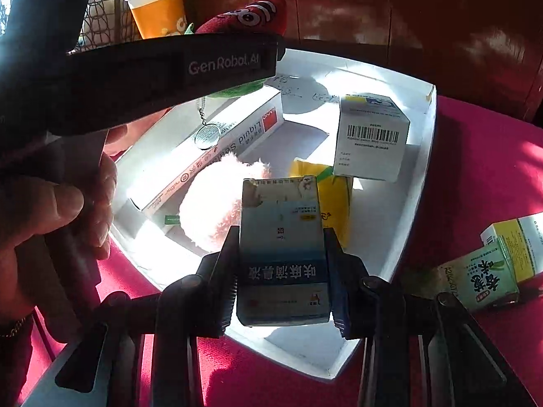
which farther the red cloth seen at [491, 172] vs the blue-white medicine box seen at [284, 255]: The red cloth.
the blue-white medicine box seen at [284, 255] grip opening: 0.035 meters.
